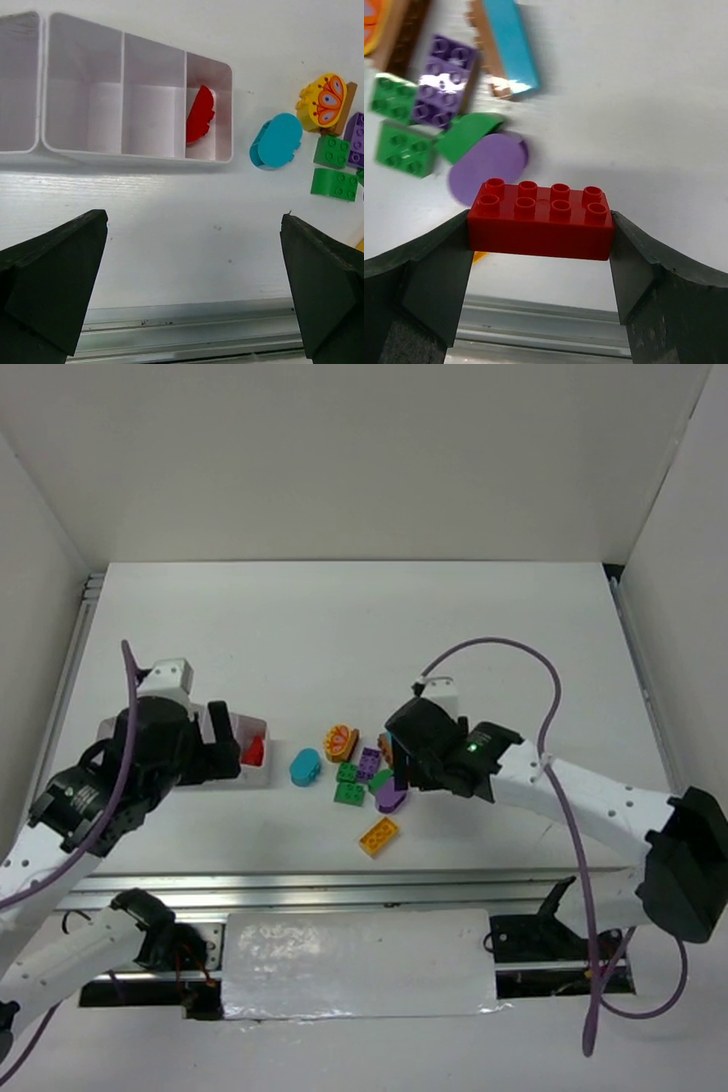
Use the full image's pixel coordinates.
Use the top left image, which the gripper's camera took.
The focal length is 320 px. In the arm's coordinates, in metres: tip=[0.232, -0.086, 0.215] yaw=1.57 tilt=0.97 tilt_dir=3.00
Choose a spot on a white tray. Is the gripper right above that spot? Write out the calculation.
White tray: at (139, 158)
Where the gripper would land: (164, 212)
Gap right in the image ≈ -0.026 m
Gap up in the image ≈ 0.044 m
Image right, in the arm's axes = (cos(yaw), sin(yaw)) = (cos(1.57), sin(1.57)) = (0.001, 1.000)
Image up, in the arm's axes = (-sin(yaw), cos(yaw)) = (-1.000, 0.001)
Move = gap right · image right + gap up · image up = -0.026 · (0.001, 1.000) + 0.044 · (-1.000, 0.001) = (-0.044, -0.026) m
Target = tip + move = (0.232, -0.086) + (-0.044, -0.026) = (0.188, -0.112) m
Length of the move = √((-0.044)² + (-0.026)²) = 0.051 m
Lined up (within 0.02 m)? 0.051 ≥ 0.02, so no
